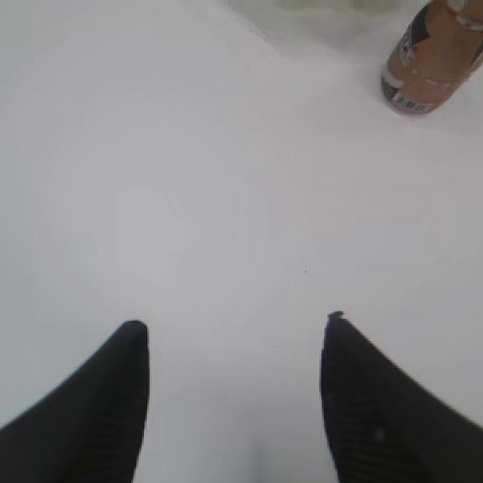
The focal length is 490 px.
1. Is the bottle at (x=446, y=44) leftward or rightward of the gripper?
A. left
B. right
B
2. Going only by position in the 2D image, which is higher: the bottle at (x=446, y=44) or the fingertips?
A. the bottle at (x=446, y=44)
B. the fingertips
A
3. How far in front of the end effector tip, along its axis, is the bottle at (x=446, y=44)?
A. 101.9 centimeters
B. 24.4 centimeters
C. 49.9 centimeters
B
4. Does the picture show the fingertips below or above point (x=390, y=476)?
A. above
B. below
A
